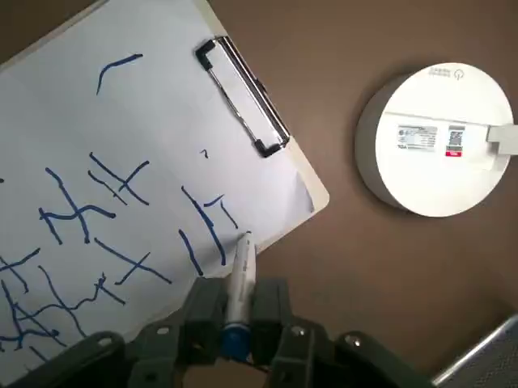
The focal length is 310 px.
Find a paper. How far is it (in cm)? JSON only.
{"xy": [135, 181], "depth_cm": 24.1}
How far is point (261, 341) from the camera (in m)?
0.112
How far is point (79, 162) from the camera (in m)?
0.234
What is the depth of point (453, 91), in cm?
23.3
